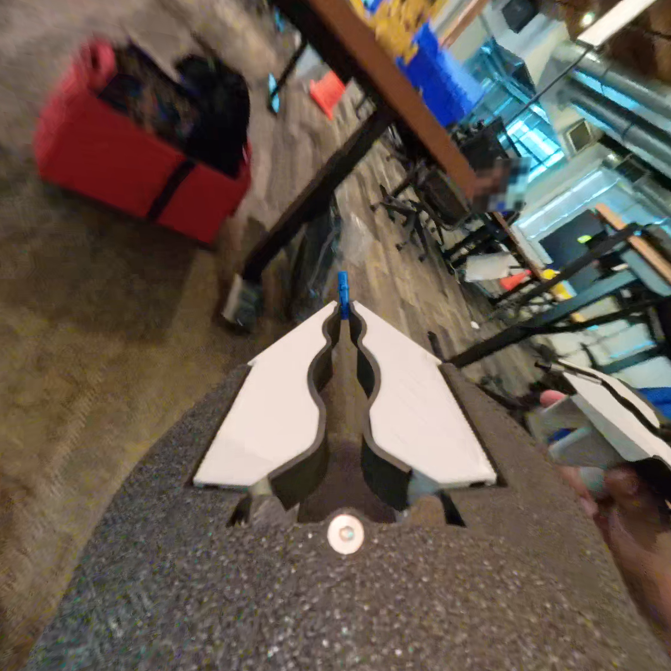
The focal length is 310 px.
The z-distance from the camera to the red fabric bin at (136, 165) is 76.9 centimeters.
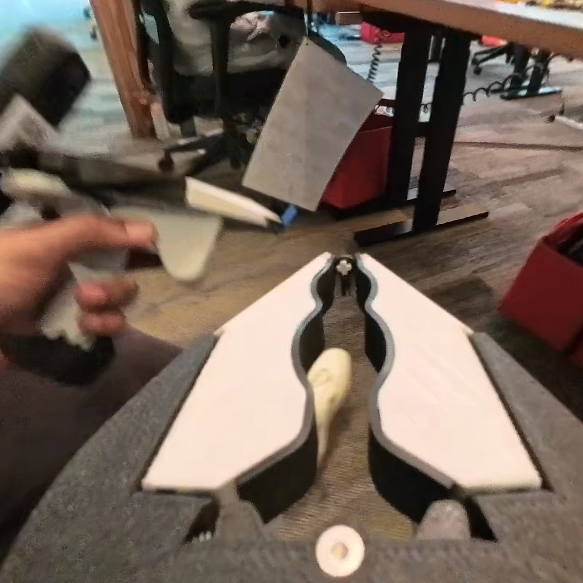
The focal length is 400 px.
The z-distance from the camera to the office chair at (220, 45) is 122.2 centimeters.
